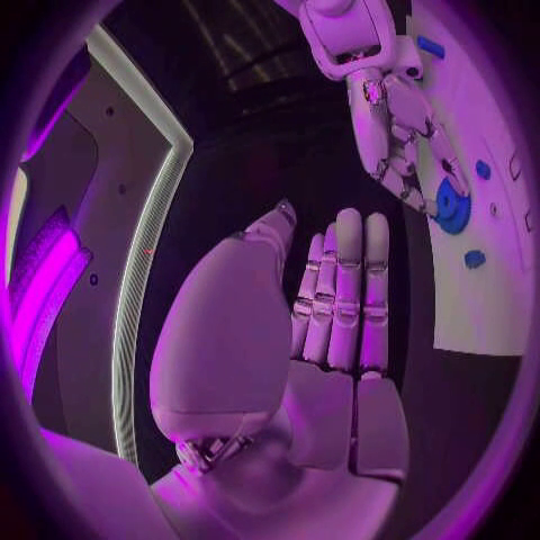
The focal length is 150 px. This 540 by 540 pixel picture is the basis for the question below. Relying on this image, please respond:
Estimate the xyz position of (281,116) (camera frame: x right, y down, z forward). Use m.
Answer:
(0.074, -0.971, 0.972)

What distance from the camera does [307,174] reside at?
0.719 m

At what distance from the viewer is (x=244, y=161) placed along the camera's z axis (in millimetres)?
920

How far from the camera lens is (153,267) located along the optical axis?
0.917m

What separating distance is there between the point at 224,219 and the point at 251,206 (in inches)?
6.60

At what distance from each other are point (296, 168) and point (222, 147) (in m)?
0.745

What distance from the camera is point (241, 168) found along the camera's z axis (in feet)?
2.980

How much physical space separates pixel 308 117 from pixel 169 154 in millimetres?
1242

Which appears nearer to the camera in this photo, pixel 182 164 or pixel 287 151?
pixel 287 151

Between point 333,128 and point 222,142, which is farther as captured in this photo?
point 222,142

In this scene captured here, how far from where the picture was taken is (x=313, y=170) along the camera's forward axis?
2.347ft

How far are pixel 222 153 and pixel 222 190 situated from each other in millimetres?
385

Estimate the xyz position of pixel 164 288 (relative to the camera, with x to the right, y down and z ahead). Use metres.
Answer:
(-0.680, 0.097, 0.814)

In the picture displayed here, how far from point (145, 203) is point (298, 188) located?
1.160m

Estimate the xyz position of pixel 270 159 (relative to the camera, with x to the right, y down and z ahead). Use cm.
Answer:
(-1.2, -54.4, 84.4)

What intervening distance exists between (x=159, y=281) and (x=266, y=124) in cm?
122.5

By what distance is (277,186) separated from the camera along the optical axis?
76.2 centimetres

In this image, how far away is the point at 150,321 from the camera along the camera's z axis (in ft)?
2.579

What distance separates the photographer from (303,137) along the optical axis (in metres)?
0.817

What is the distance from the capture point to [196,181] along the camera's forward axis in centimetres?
104.6

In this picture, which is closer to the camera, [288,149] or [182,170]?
[288,149]
